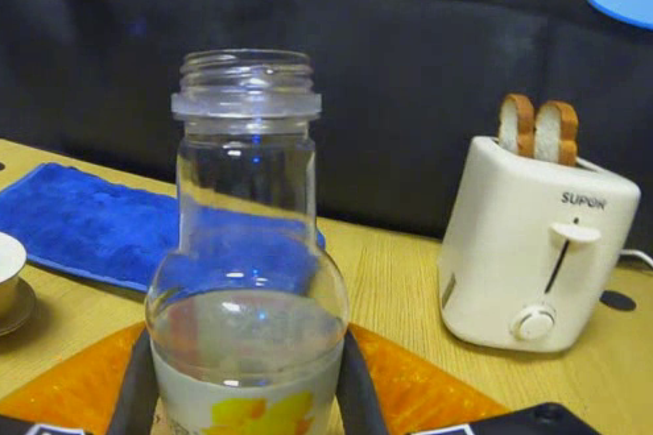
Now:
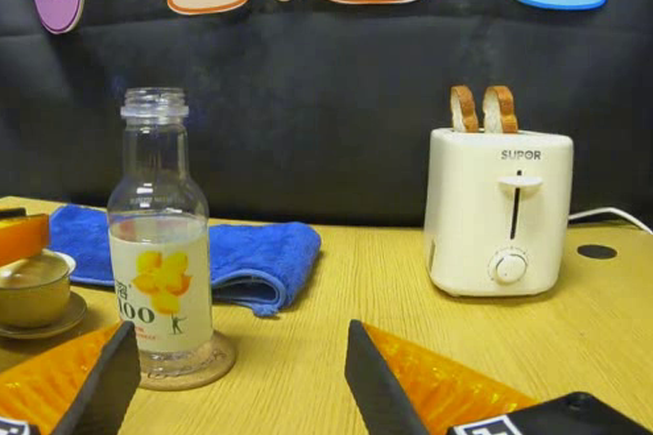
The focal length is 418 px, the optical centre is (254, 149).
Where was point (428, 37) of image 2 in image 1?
[484, 28]
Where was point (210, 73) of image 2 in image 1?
[228, 32]
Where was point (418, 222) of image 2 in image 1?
[435, 234]
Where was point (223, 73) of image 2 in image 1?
[243, 33]
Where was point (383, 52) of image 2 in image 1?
[431, 36]
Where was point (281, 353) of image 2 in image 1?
hidden
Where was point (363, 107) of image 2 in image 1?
[398, 96]
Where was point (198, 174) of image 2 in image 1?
hidden
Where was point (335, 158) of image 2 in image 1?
[356, 149]
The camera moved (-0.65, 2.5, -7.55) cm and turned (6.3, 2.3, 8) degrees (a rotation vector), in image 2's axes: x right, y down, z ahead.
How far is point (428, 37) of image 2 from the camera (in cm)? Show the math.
Same point in image 1: (484, 28)
Lens distortion: too large to triangulate
Depth by eye ~ 51.9 cm
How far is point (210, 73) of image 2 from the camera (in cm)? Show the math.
Same point in image 1: (228, 32)
Lens distortion: too large to triangulate
Depth by eye ~ 61.9 cm
